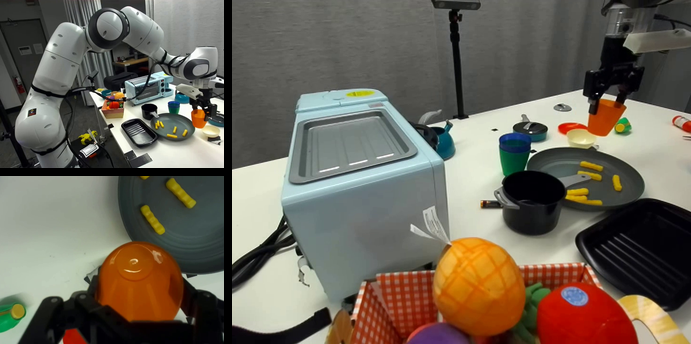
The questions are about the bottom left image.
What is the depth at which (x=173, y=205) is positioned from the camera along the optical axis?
10.82 inches

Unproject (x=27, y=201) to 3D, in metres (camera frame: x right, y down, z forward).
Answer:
(-0.134, -0.093, 0.264)

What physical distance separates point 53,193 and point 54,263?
11.8 cm

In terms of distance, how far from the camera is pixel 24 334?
0.272 ft

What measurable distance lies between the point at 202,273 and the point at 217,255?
0.135 ft

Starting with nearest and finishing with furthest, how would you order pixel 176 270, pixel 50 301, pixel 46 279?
pixel 50 301 → pixel 176 270 → pixel 46 279

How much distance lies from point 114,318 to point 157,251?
0.278 feet

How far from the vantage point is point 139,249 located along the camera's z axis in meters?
0.154

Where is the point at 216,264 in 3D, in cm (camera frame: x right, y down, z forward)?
(16.4, 0.8, 28.1)

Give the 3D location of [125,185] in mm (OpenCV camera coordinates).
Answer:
(19, -105, 243)

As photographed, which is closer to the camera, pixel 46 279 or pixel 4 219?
pixel 4 219

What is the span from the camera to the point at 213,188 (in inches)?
10.63

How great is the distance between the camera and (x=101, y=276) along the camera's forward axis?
0.490 ft

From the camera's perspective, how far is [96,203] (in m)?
0.272

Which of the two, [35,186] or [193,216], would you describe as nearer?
[35,186]

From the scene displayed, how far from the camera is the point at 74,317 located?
0.113 m

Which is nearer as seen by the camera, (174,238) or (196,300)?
(196,300)

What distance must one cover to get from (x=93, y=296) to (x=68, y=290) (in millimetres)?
214

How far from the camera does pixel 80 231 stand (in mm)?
286

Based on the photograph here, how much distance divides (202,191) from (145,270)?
0.197 m

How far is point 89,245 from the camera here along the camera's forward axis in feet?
0.967

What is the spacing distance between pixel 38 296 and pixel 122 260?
0.237m

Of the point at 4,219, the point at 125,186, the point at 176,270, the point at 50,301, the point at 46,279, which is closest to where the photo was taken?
the point at 50,301
